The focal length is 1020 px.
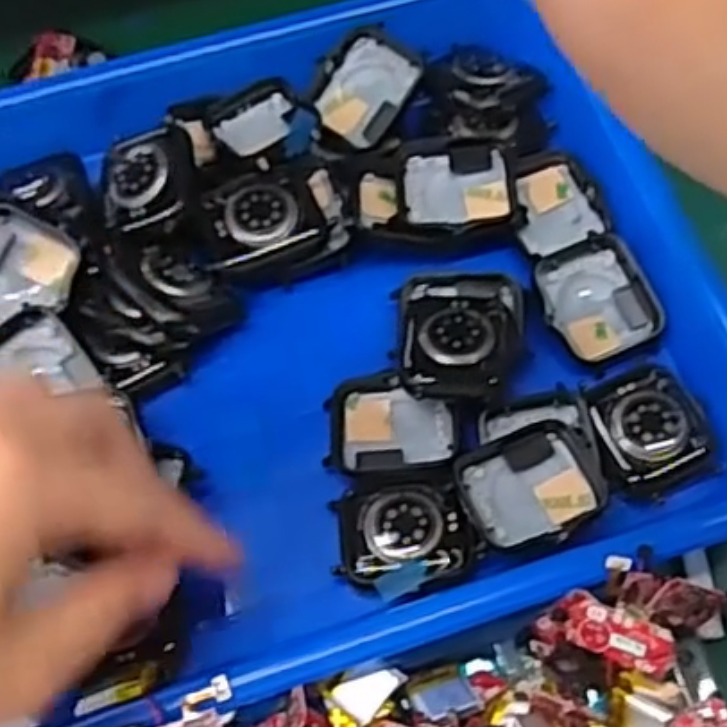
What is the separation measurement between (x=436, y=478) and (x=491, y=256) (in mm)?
83

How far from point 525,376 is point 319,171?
0.355 ft

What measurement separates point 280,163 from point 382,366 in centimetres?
8.5

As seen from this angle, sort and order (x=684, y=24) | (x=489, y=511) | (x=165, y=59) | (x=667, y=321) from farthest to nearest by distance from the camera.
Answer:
(x=165, y=59) > (x=667, y=321) > (x=489, y=511) > (x=684, y=24)

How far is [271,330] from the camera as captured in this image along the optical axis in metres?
0.357

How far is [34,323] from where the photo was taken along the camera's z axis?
0.341m

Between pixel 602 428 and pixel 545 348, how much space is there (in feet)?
0.112

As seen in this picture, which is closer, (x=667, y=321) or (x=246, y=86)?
(x=667, y=321)

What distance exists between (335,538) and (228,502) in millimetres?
39

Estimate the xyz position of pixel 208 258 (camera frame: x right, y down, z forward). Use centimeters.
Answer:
(-5.3, -3.5, 36.2)

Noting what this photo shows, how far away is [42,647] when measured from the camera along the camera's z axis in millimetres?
225

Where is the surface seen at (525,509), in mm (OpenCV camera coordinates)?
(51, 46, 315)

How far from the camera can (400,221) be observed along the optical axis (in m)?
0.367

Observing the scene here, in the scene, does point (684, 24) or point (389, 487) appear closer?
point (684, 24)

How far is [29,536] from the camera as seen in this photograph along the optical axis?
0.728 feet

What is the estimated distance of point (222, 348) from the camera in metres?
0.357

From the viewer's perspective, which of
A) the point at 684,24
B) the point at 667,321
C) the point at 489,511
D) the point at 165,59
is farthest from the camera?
the point at 165,59

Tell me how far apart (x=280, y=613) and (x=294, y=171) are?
0.518 feet

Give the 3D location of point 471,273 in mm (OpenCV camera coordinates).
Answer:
(37, -30, 356)

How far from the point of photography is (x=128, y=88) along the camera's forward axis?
393mm

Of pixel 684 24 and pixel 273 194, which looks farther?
pixel 273 194

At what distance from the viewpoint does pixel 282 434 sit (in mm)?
340

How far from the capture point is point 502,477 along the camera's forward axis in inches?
12.61
